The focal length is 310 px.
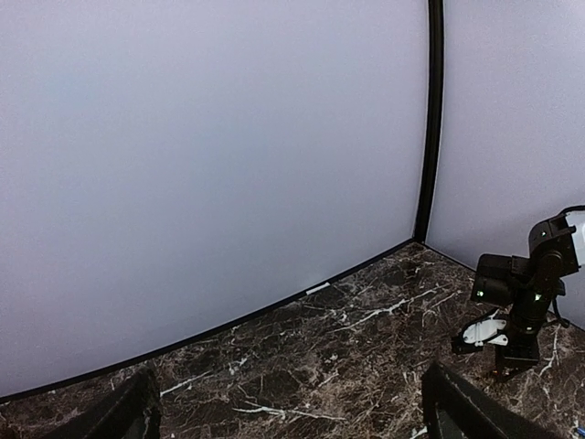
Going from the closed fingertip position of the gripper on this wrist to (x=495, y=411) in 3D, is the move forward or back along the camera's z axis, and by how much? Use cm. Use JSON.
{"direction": "back", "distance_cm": 3.6}

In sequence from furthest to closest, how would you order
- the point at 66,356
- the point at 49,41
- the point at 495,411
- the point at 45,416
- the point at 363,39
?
the point at 363,39, the point at 66,356, the point at 45,416, the point at 49,41, the point at 495,411

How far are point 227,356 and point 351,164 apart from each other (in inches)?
18.22

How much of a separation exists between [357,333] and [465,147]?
1.797 feet

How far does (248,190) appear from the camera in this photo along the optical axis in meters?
0.548

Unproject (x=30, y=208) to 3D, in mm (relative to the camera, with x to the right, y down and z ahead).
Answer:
(-369, -18, 351)

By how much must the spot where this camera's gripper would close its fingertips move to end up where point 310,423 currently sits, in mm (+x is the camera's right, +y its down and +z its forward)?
(35, 243, 300)

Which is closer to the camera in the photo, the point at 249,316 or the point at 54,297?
the point at 54,297

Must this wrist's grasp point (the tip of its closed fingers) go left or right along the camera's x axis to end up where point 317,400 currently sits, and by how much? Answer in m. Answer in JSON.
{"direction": "right", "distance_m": 0.048}

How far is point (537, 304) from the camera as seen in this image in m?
0.310

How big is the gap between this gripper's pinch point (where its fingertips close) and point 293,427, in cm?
38.4

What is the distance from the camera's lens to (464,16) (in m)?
0.576

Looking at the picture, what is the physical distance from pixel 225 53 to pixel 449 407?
502 millimetres

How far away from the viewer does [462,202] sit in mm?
764

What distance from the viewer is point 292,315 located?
615 mm

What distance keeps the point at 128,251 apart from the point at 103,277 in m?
0.064

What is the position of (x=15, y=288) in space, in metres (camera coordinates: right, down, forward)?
(-0.429, 0.108, 0.364)

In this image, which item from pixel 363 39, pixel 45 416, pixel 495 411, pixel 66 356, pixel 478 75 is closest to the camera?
pixel 495 411

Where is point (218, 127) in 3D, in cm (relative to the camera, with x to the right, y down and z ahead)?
(-10.5, -14.8, 47.8)

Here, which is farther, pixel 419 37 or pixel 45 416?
pixel 419 37

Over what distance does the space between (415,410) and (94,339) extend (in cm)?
55.5

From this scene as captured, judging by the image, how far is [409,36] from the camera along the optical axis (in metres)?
0.627

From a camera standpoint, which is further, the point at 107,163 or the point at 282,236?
the point at 282,236

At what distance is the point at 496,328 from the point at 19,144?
0.744 m

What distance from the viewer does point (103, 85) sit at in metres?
0.357

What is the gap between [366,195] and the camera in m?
0.722

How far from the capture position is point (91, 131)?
1.219 ft
